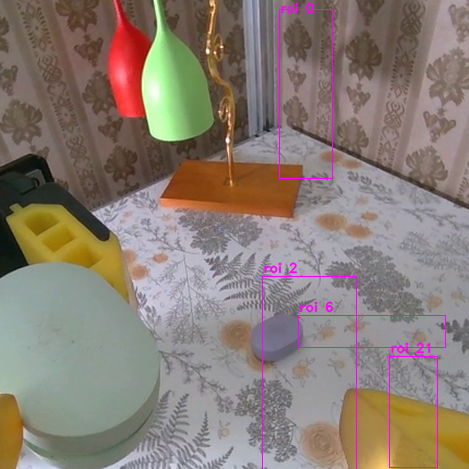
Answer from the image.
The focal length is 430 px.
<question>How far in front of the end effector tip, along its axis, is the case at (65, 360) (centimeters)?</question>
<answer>About 1.4 cm.</answer>
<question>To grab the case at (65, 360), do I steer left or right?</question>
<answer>For the case at (65, 360), it's left.</answer>
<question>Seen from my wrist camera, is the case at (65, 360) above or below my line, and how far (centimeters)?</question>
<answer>About 0.3 cm up.</answer>
